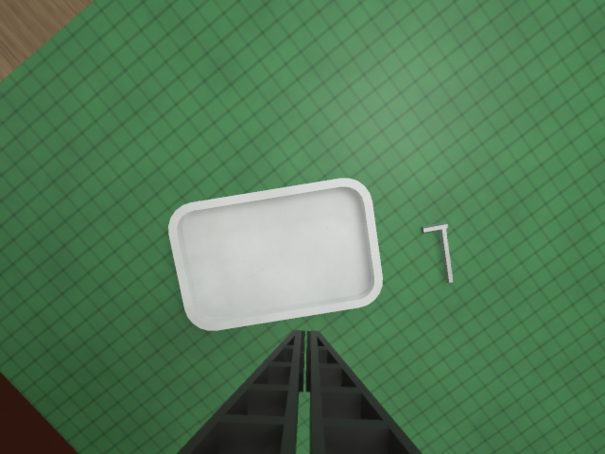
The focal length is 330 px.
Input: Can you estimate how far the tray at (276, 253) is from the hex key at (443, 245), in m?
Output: Approximately 0.16 m
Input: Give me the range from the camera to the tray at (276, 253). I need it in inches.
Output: Approximately 12 in
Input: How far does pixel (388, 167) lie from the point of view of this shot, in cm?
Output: Approximately 31 cm
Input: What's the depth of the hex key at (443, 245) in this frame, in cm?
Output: Approximately 32 cm
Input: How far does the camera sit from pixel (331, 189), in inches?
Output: Approximately 12 in
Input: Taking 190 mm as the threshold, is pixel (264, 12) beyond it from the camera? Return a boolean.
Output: True
